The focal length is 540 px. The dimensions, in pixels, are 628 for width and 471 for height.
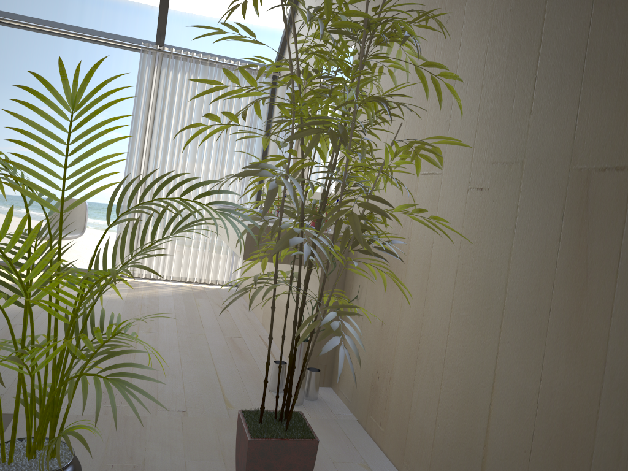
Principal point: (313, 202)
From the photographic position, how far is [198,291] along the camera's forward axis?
4.75m

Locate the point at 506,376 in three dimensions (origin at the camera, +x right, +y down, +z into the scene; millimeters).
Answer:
(521, 468, 1466)

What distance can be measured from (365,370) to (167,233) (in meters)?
3.02

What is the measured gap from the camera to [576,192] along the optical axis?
51.5 inches

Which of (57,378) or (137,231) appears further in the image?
(137,231)

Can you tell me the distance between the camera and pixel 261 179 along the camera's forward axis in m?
1.76

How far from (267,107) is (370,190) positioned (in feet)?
12.3

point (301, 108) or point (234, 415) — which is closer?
point (301, 108)

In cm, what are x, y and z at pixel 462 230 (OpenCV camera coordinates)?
(48, 9, 177)

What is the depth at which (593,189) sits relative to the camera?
1.26 m

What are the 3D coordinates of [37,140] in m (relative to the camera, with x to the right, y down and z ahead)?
(-0.61, -0.14, 1.20)

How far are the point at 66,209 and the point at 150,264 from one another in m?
3.72

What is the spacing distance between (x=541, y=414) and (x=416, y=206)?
3.08 ft

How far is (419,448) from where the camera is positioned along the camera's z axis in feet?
6.07

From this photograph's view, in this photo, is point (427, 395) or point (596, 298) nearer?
point (596, 298)

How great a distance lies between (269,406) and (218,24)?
46.1ft

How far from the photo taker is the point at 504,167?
1.60m

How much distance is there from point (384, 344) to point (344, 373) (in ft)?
1.56

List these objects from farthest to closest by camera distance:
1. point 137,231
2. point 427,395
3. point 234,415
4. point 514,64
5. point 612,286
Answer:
1. point 137,231
2. point 234,415
3. point 427,395
4. point 514,64
5. point 612,286

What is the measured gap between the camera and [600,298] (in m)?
1.20

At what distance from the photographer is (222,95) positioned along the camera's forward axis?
147cm

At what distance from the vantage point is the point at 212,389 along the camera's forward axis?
250 centimetres

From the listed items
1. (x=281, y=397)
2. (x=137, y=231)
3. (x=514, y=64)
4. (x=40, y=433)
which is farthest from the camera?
(x=137, y=231)
